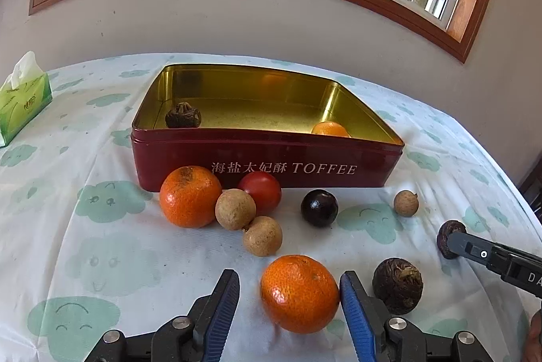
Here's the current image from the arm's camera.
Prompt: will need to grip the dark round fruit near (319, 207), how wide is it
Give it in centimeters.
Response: Looks like 2.7 centimeters.

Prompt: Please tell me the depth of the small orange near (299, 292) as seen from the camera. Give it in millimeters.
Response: Roughly 105 millimeters.

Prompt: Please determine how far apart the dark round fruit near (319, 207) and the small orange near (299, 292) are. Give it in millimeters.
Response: Close to 79 millimeters.

